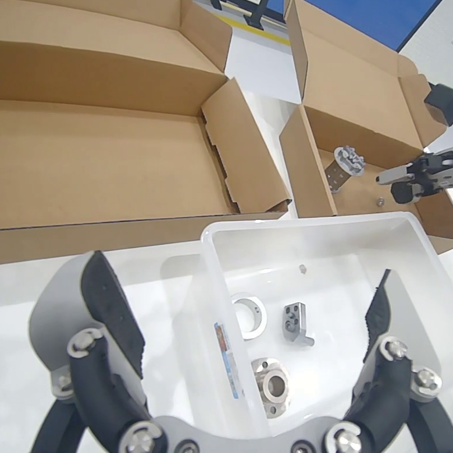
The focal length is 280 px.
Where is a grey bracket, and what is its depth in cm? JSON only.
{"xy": [296, 323], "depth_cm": 31.1}
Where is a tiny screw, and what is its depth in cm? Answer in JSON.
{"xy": [302, 268], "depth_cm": 36.7}
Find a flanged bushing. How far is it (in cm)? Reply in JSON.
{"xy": [271, 388], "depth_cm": 27.5}
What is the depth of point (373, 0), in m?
2.001
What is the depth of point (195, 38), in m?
0.423
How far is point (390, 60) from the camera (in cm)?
57.3
